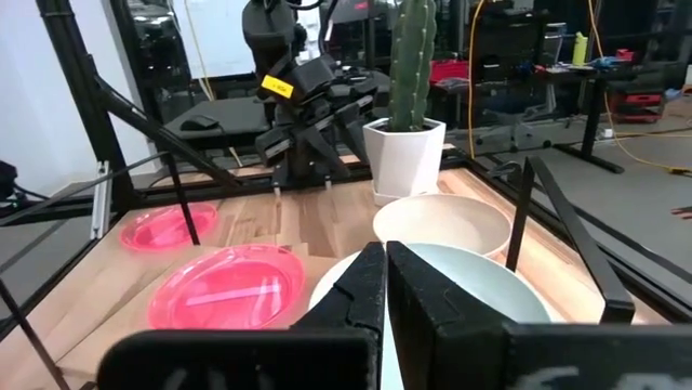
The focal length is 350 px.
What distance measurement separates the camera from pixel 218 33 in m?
2.698

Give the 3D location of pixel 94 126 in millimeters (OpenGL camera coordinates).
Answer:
(-479, 129, -645)

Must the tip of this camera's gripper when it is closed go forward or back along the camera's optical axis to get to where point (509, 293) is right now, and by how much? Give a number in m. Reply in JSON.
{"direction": "forward", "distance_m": 0.209}

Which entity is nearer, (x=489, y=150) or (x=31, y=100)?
(x=31, y=100)

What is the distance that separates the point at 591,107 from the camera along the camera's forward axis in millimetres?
3074

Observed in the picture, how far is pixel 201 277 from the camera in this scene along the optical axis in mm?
399

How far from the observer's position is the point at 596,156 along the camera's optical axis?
316.1cm

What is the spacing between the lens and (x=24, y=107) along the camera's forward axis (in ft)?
7.797

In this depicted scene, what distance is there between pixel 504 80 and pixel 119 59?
9.827ft

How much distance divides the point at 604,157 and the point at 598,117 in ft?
1.246

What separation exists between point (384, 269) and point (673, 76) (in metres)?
4.785

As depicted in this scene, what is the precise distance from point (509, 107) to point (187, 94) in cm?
301.8

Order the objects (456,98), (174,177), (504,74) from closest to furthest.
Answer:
(174,177) < (504,74) < (456,98)

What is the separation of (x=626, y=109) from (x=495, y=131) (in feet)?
4.677

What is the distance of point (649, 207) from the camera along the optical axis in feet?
7.710

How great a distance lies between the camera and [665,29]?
3.206 metres

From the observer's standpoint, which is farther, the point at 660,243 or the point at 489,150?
the point at 489,150

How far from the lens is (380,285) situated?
75 millimetres

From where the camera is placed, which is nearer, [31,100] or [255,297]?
[255,297]

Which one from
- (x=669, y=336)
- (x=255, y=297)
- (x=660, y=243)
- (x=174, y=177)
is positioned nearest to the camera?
(x=669, y=336)

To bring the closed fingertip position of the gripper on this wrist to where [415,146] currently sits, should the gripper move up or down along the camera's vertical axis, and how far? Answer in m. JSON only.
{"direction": "up", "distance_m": 0.100}

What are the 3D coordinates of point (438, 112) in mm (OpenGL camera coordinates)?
(692, 663, -2783)

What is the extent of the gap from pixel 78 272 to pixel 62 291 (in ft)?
0.151

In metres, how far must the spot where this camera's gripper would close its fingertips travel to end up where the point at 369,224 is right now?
0.486

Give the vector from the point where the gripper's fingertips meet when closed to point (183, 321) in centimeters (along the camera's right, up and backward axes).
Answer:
(-17.9, -10.7, -23.8)

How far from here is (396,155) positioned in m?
0.592

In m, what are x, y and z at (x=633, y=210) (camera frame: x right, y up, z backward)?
(1.886, -0.101, -2.320)
